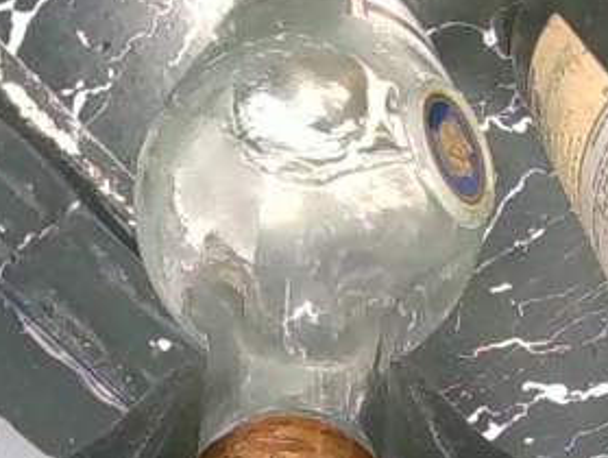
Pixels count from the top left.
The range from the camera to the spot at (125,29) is 334 millimetres.
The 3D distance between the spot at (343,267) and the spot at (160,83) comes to 195 millimetres.
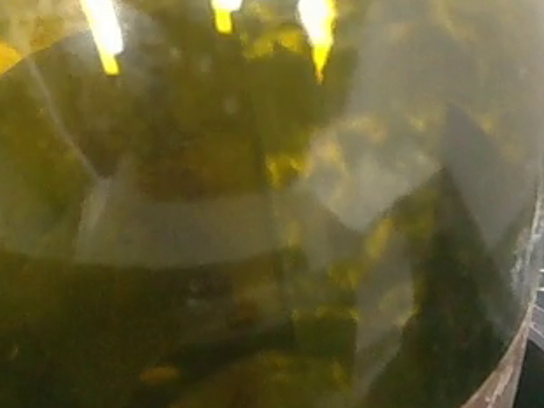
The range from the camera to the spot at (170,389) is 68 millimetres.
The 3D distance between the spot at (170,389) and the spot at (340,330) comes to 18 millimetres.
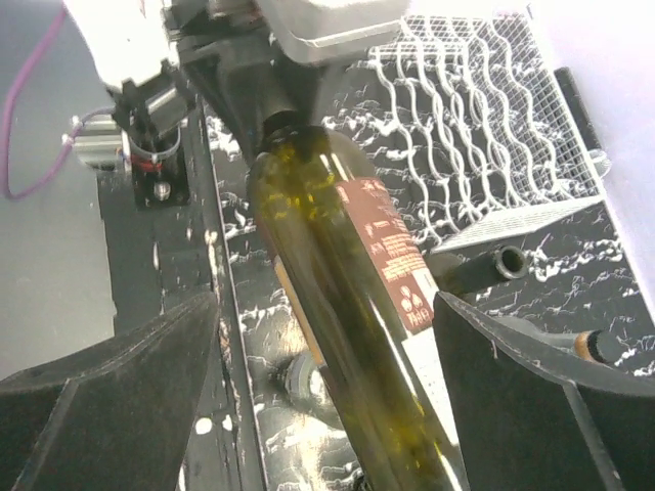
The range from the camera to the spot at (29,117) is 521 millimetres.
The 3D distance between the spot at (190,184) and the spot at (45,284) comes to 213 millimetres.
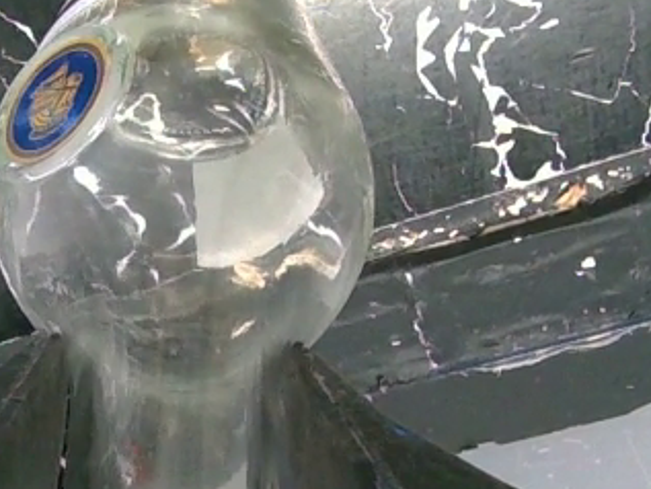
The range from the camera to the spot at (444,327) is 385 millimetres.
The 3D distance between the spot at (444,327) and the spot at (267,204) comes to 248 millimetres.
